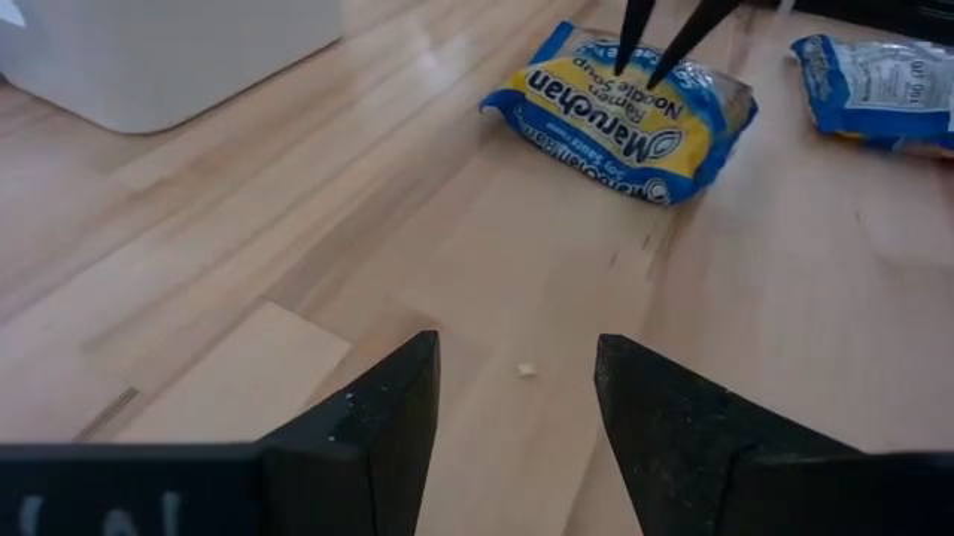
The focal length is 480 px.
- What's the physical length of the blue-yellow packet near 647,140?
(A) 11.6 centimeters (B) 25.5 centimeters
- (A)
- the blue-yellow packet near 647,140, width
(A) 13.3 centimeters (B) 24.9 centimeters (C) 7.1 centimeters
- (C)
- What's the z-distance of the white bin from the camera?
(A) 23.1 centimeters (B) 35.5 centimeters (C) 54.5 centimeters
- (A)
